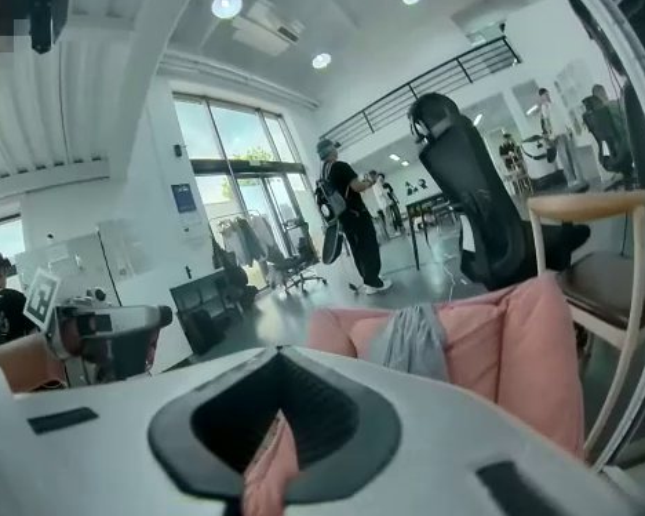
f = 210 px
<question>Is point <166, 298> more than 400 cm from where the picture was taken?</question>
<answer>No.</answer>
